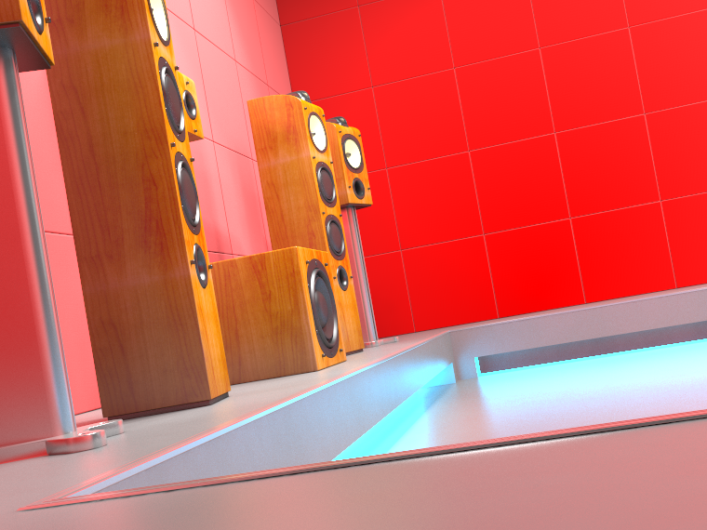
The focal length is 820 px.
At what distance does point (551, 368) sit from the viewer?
3837 millimetres

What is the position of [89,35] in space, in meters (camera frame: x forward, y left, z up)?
(1.75, 0.55, 0.48)

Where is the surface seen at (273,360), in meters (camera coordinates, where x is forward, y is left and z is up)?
(2.35, 0.23, -0.27)

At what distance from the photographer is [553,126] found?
4776 mm

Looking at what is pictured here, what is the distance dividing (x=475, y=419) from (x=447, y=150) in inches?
102

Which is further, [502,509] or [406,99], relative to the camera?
[406,99]

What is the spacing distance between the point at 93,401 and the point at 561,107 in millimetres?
3380

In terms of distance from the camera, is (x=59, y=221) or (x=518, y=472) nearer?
(x=518, y=472)

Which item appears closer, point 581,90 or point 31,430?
point 31,430

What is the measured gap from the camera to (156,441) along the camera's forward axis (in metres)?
1.15

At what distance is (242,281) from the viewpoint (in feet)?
7.80

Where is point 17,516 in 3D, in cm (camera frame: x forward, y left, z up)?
(71, 29, -22)

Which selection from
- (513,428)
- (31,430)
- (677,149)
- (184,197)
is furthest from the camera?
(677,149)

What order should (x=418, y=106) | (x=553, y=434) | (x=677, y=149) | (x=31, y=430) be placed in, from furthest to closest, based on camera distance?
(x=418, y=106), (x=677, y=149), (x=31, y=430), (x=553, y=434)

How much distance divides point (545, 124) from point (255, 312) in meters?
2.95

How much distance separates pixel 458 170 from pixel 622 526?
4.58 m

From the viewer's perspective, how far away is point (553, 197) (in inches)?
187

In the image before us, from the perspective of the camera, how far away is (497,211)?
4828 mm

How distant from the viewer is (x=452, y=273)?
4875mm

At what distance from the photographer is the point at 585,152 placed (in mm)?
4729

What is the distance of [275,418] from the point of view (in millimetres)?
1375

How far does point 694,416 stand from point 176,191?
1.29m

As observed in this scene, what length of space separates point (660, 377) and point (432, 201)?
2.31 meters
